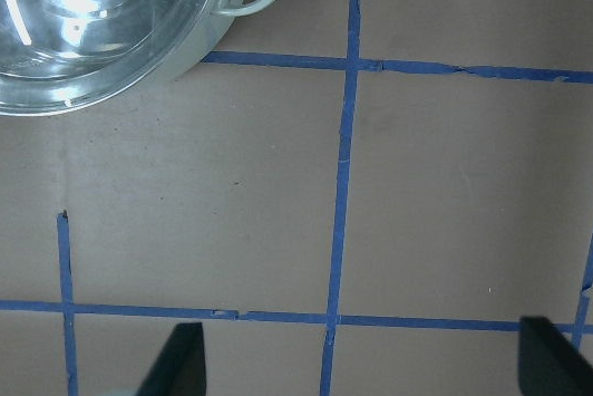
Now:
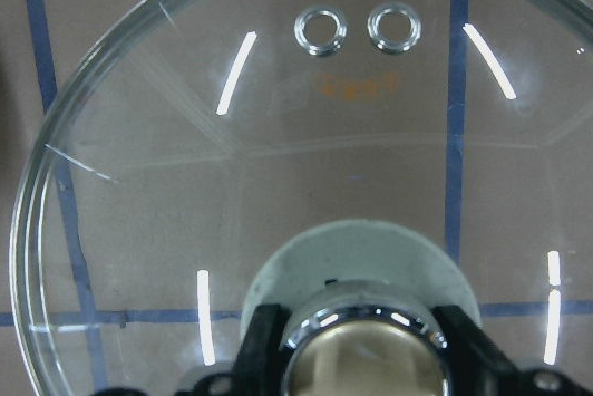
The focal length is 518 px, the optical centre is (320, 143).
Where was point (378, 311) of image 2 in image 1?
moved
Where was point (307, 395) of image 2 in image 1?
moved
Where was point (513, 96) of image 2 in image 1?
out of view
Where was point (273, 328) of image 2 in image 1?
moved
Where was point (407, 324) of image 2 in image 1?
moved
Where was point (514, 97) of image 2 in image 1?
out of view
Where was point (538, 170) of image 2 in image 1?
out of view
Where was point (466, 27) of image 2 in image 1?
out of view
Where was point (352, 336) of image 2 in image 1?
out of view
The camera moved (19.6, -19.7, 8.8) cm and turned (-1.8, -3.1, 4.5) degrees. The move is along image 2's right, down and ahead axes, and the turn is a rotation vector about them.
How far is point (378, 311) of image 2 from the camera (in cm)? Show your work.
Same point in image 1: it moved, so can't triangulate
Estimated depth ≈ 13.3 cm
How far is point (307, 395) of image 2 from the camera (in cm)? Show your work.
Same point in image 1: it moved, so can't triangulate
Estimated depth ≈ 10.6 cm
